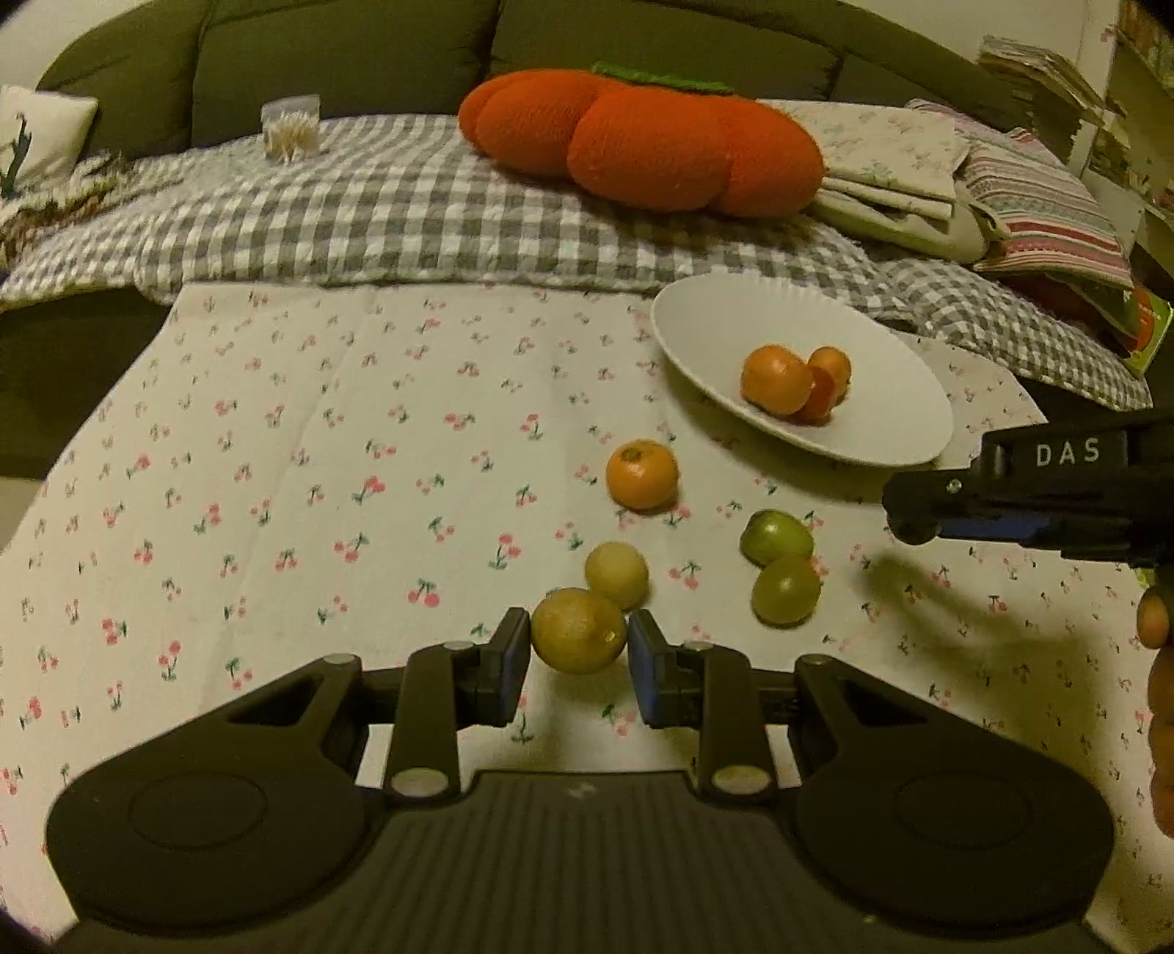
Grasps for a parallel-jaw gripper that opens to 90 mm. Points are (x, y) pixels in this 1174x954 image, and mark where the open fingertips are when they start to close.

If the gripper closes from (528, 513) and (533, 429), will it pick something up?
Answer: No

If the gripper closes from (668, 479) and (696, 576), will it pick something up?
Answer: No

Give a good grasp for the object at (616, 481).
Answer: [[583, 499], [686, 469]]

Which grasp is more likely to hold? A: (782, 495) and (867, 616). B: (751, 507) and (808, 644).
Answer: B

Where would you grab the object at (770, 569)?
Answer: [[725, 570], [825, 575]]

